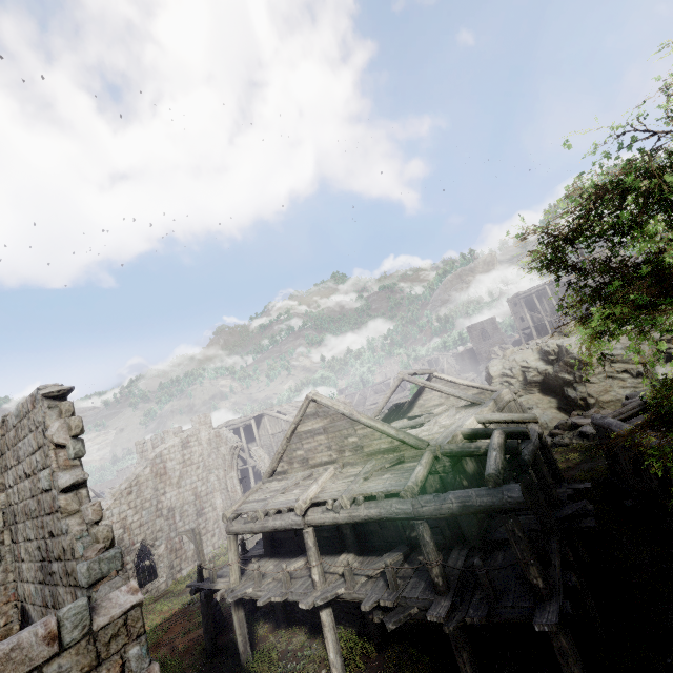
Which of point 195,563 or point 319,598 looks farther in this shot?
point 195,563

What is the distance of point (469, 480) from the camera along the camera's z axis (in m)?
12.0

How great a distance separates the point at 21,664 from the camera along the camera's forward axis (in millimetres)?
4078

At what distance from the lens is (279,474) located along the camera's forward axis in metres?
15.8

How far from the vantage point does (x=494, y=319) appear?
68562 millimetres

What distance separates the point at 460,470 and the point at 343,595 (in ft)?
17.9

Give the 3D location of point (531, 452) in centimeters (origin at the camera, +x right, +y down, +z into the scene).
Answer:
(631, 376, 1089)

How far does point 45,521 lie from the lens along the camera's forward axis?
256 inches

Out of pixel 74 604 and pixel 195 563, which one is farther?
pixel 195 563

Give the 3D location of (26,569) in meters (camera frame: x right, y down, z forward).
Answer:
(-6.70, 5.04, 7.29)

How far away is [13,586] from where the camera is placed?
7.88 m

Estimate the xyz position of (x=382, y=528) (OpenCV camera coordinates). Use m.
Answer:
(1.68, 7.04, 12.34)

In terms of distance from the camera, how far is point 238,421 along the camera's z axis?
4197 cm

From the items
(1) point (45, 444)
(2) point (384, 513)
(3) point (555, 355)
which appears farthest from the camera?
(3) point (555, 355)

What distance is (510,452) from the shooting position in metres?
10.1

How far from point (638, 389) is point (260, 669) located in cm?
2758

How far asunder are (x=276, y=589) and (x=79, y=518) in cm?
852

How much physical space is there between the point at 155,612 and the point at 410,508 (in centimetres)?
2164

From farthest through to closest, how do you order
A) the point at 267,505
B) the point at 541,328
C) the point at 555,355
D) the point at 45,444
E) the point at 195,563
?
the point at 541,328
the point at 555,355
the point at 195,563
the point at 267,505
the point at 45,444

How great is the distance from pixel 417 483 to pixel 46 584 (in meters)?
8.67

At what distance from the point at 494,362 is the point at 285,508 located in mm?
28226

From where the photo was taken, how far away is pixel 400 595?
9.35 metres

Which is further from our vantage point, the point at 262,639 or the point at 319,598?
the point at 262,639
